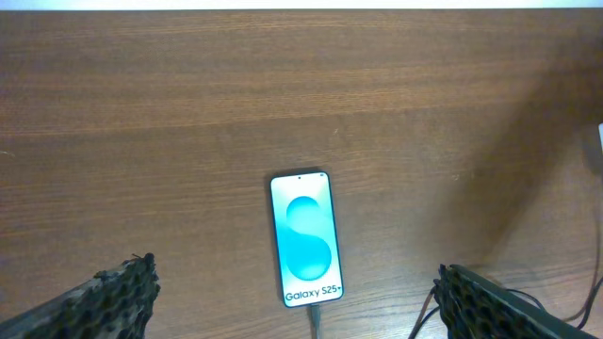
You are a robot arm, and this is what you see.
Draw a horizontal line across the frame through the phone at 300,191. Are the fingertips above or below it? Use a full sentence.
In the frame, the fingertips are below the phone at 300,191.
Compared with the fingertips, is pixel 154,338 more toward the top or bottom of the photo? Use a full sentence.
Pixel 154,338 is closer to the bottom edge than the fingertips.
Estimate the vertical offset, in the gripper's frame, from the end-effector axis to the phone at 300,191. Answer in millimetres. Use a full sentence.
The TCP, moving up or down in the gripper frame to center on the phone at 300,191, needs to go 118 mm down.
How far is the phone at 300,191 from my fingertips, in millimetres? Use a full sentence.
The phone at 300,191 is located 282 mm from the end effector's fingertips.
